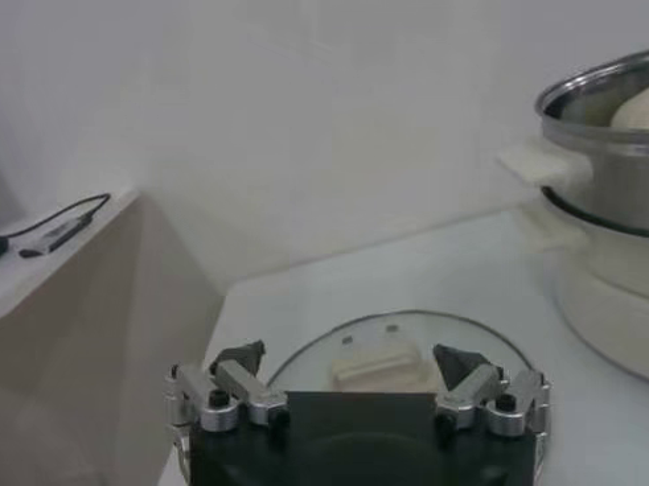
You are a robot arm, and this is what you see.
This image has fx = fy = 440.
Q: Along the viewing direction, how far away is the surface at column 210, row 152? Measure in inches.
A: About 25.3 inches.
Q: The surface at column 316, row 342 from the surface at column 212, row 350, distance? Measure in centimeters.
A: It comes to 15.1 centimeters.
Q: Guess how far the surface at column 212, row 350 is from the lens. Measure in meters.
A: Somewhere near 0.574 meters.
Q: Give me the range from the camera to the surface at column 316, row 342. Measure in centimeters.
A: Around 51.9 centimeters.
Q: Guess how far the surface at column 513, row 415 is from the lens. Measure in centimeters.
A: 14.1 centimeters, roughly.
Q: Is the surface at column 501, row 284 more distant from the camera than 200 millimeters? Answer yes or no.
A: yes
